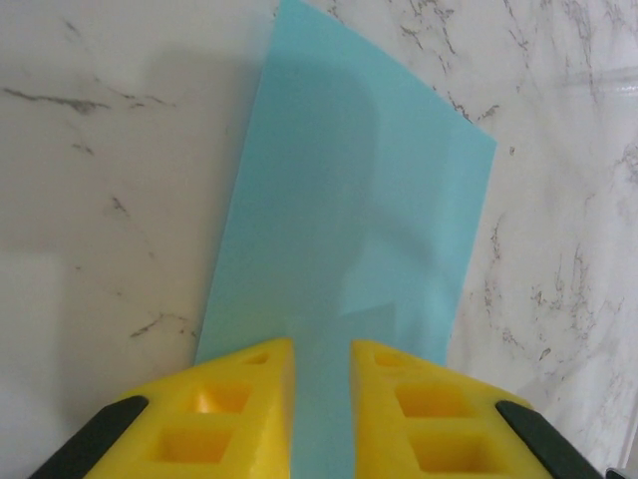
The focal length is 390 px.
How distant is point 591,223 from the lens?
225mm

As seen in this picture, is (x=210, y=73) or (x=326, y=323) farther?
(x=326, y=323)

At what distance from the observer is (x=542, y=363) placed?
0.214 metres

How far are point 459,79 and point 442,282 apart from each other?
65 millimetres

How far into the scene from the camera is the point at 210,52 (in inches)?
2.73

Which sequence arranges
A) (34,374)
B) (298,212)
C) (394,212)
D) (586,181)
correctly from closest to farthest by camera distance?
1. (34,374)
2. (298,212)
3. (394,212)
4. (586,181)

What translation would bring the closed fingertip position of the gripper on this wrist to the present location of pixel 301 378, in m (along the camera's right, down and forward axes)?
(-0.005, 0.006, 0.004)

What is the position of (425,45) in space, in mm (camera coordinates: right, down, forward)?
(29, -52, 106)

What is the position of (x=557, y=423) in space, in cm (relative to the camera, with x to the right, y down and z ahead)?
(15.8, 12.2, 25.4)

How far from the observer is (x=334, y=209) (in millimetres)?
96

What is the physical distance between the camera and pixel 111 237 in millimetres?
65

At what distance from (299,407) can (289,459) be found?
0.014 metres

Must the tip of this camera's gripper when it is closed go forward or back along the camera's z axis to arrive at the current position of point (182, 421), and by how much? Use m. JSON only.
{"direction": "back", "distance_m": 0.037}

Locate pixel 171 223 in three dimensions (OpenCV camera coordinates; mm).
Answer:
(-26, -3, 71)

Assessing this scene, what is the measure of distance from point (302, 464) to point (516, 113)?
13.9cm

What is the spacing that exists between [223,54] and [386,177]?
0.172 ft

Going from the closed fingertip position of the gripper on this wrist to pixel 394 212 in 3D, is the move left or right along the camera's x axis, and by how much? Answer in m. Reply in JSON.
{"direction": "right", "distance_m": 0.021}

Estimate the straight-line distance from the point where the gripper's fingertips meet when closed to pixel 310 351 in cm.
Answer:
0.5

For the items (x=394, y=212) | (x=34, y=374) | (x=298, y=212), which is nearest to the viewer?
(x=34, y=374)

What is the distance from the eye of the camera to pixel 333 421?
0.110 meters

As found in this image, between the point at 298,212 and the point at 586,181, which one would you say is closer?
the point at 298,212

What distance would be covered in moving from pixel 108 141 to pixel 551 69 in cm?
16.8

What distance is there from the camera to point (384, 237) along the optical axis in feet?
0.361

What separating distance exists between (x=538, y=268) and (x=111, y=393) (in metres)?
0.185

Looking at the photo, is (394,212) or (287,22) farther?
(394,212)

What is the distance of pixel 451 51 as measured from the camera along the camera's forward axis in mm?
113

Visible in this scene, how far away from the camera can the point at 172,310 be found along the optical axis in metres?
0.074
